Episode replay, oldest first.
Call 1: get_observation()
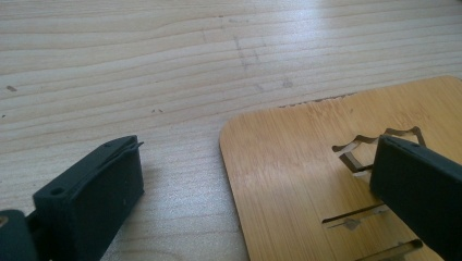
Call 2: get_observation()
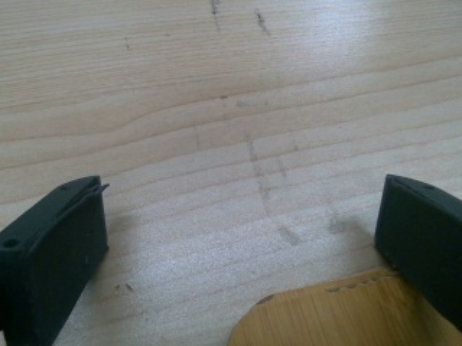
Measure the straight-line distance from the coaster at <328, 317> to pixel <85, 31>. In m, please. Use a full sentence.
The distance of the coaster at <328, 317> from pixel <85, 31> is about 0.15 m.
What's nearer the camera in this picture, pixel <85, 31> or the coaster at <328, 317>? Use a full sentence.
Of pixel <85, 31> and the coaster at <328, 317>, the one in front from the camera's view is the coaster at <328, 317>.
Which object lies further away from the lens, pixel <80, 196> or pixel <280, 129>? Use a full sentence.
Out of pixel <80, 196> and pixel <280, 129>, the one further from the camera is pixel <280, 129>.
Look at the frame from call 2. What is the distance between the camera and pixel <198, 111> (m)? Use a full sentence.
Pixel <198, 111> lies at roughly 0.12 m from the camera.
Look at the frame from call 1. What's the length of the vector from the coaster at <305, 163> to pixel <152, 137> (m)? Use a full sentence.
Going straight from the coaster at <305, 163> to pixel <152, 137> covers 0.07 m.
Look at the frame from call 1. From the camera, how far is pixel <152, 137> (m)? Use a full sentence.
The z-distance from the camera to pixel <152, 137> is 0.11 m.
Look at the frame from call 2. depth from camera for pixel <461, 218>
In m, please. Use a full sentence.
Looking through the camera, pixel <461, 218> is about 0.07 m away.
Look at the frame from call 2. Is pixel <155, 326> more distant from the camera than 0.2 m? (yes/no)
No.
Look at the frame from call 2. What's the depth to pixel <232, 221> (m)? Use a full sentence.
From the look of it, pixel <232, 221> is 0.10 m from the camera.
